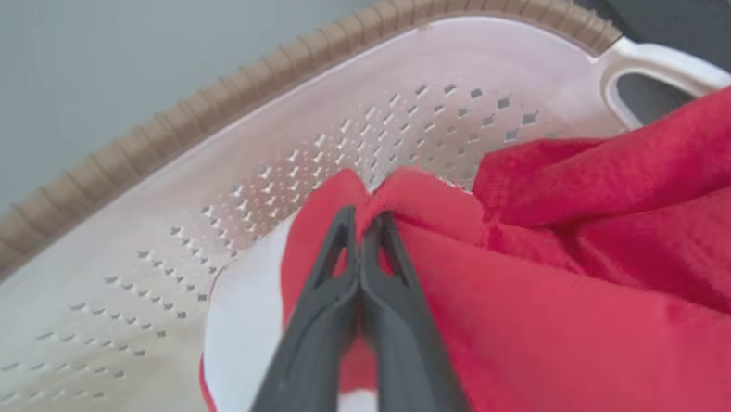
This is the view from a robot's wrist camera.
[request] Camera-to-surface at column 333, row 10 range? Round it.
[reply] That's 31 cm.
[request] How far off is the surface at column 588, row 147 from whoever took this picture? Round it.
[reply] Around 18 cm.
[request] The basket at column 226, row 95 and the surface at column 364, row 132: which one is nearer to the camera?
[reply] Closer: the basket at column 226, row 95
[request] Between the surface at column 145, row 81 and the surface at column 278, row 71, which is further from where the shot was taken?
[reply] I think the surface at column 145, row 81.
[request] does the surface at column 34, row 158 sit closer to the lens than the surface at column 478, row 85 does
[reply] No
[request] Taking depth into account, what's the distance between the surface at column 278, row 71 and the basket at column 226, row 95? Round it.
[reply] roughly 2 cm
